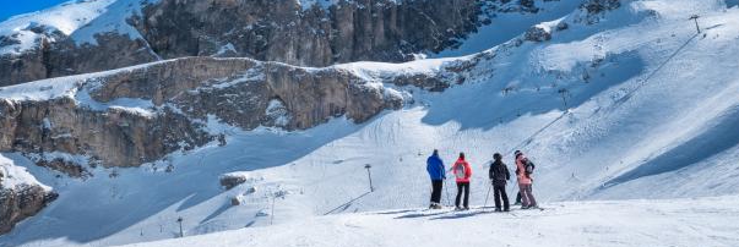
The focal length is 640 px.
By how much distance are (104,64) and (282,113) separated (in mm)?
26508

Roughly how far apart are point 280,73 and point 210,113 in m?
6.44

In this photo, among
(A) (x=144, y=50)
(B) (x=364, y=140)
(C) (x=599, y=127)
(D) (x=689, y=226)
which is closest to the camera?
(D) (x=689, y=226)

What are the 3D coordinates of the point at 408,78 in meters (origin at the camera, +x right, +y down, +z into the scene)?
(3.23, -3.69, 53.08)

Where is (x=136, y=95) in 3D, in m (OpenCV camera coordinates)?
(-18.88, -2.24, 52.02)

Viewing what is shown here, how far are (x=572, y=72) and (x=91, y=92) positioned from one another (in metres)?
36.9

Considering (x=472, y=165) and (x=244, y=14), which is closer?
(x=472, y=165)

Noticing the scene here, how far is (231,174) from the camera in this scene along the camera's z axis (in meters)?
42.3

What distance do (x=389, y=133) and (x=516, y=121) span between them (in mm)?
9160

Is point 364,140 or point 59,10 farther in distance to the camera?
point 59,10

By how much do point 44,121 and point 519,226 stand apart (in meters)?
47.3

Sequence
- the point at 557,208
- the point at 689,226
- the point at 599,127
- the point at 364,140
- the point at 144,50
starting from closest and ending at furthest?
the point at 689,226 → the point at 557,208 → the point at 599,127 → the point at 364,140 → the point at 144,50

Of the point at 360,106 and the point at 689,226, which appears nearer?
the point at 689,226

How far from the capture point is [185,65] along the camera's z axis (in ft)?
175

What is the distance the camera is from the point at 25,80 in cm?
6543

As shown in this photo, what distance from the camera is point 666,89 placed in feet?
117

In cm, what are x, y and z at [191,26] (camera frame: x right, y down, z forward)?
(-2013, -1103, 7266)

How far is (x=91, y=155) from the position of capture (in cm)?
4830

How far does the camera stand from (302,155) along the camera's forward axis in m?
45.6

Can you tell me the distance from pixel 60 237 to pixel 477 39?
169 ft

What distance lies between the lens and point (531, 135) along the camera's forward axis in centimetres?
3928

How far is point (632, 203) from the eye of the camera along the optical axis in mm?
13366

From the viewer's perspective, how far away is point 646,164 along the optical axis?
2366 centimetres
